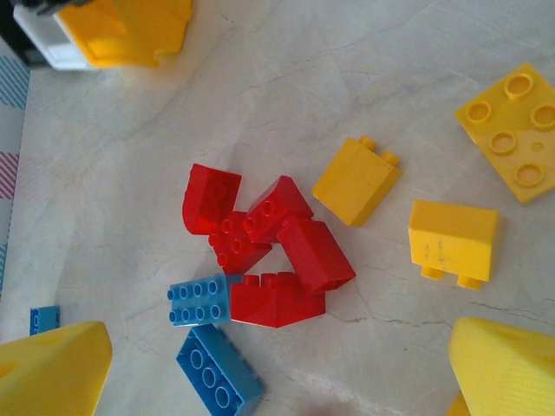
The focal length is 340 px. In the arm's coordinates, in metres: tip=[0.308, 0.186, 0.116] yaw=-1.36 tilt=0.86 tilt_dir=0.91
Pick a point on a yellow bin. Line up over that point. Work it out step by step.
Yellow bin: at (116, 32)
Going straight down, the gripper lands at: (400, 301)
Error right in the picture ≈ -0.215 m
Error up in the picture ≈ 0.226 m
Picture right, in the arm's axes = (cos(yaw), sin(yaw)) = (cos(-1.36), sin(-1.36)) = (0.209, -0.978)
Picture up, in the arm's axes = (-sin(yaw), cos(yaw)) = (0.978, 0.209)
Move = error right * picture right + error up * picture up = -0.215 * (0.209, -0.978) + 0.226 * (0.978, 0.209) = (0.176, 0.258) m
New position = tip + move = (0.308, 0.186) + (0.176, 0.258) = (0.484, 0.444) m
Length of the move = sqrt(0.176^2 + 0.258^2) = 0.312 m
Already lined up (within 0.02 m)? 0.312 >= 0.02, so no
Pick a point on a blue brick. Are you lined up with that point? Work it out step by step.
Blue brick: at (226, 385)
Going straight down, the gripper lands at: (400, 301)
Error right in the picture ≈ -0.108 m
Error up in the picture ≈ -0.056 m
Picture right, in the arm's axes = (cos(yaw), sin(yaw)) = (cos(-1.36), sin(-1.36)) = (0.209, -0.978)
Picture up, in the arm's axes = (-sin(yaw), cos(yaw)) = (0.978, 0.209)
Move = error right * picture right + error up * picture up = -0.108 * (0.209, -0.978) + (-0.056) * (0.978, 0.209) = (-0.077, 0.094) m
New position = tip + move = (0.308, 0.186) + (-0.077, 0.094) = (0.231, 0.280) m
Length of the move = sqrt((-0.077)^2 + 0.094^2) = 0.122 m
Lined up (within 0.02 m)? 0.122 >= 0.02, so no
